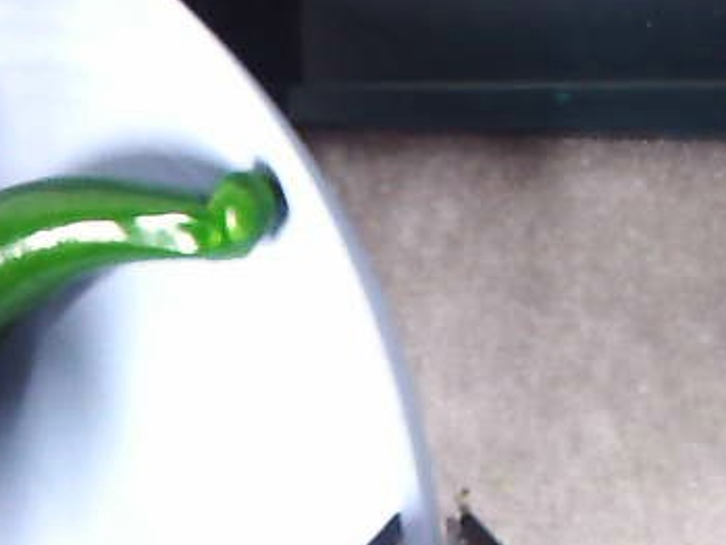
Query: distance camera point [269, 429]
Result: 15.6 cm.
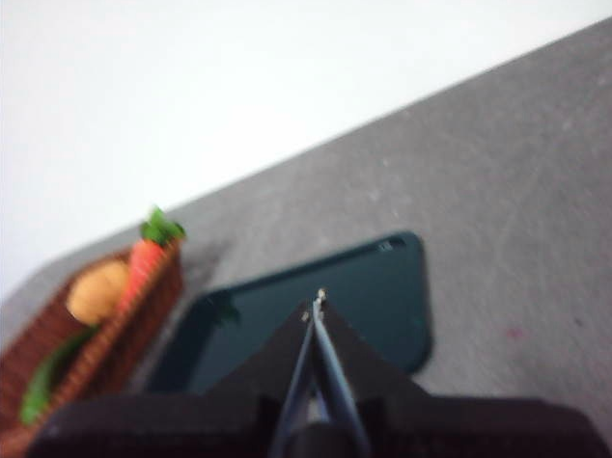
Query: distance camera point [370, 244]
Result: 42.7 cm.
